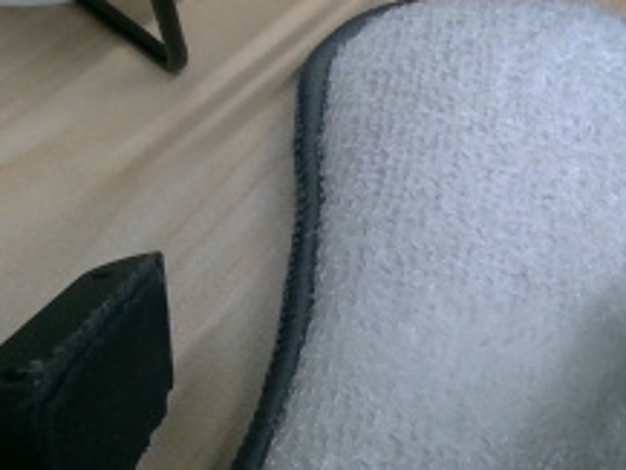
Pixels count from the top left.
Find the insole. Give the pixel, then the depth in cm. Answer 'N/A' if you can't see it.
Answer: (529, 318), 9.9 cm
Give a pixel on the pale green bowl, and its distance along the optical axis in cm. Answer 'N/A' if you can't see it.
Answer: N/A
